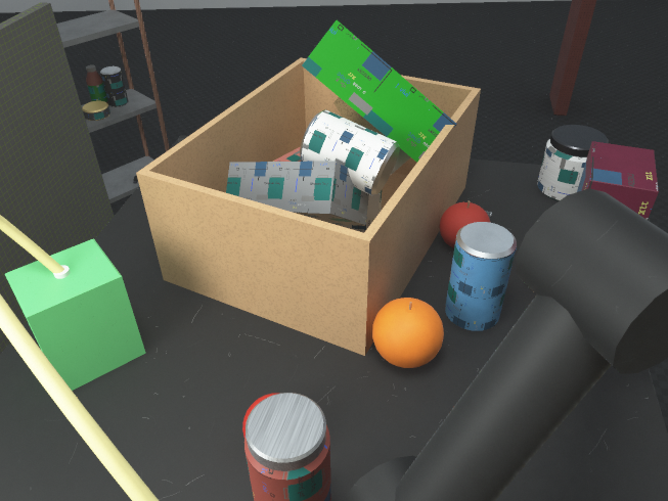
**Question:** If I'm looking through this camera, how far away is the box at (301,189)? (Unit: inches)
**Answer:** 27.9 inches

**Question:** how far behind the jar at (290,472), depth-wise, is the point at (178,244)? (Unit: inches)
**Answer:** 11.9 inches

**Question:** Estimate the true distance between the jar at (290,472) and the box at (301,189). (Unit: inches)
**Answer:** 14.6 inches

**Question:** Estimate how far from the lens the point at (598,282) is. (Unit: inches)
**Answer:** 11.1 inches

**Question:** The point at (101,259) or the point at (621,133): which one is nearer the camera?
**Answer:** the point at (101,259)

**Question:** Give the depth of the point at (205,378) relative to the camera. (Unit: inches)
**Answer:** 25.9 inches

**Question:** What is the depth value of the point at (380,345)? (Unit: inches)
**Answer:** 25.2 inches

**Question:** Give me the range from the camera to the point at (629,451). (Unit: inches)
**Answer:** 23.1 inches

